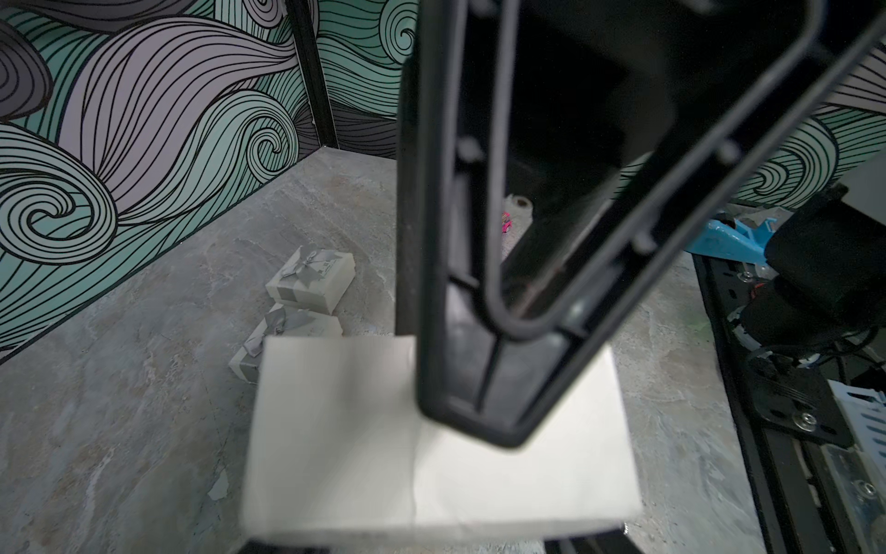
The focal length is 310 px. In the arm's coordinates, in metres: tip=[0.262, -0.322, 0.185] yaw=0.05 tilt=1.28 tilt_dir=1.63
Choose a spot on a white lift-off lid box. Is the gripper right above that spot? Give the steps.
White lift-off lid box: pixel (358, 474)
Spot straight below the gripper: below the picture
Gap right in the picture ≈ -0.013 m
Gap up in the picture ≈ -0.015 m (measured parallel to the ground, though from here the point appears above the landing spot)
Picture right, in the arm's axes = (cos(yaw), sin(yaw)) = (cos(0.05), sin(0.05)) = (0.999, 0.050)
Picture up, in the arm's axes = (-sin(yaw), cos(yaw)) = (-0.050, 0.999)
Move = gap right × picture right + gap up × picture up = -0.013 × (0.999, 0.050) + (-0.015) × (-0.050, 0.999) = (-0.012, -0.016) m
New position = tip + move = (0.262, -0.322) + (-0.012, -0.016) = (0.250, -0.338) m
Distance to move = √((-0.012)² + (-0.016)²) = 0.02000 m
Lined up (within 0.02 m)? 0.02000 ≥ 0.02, so no
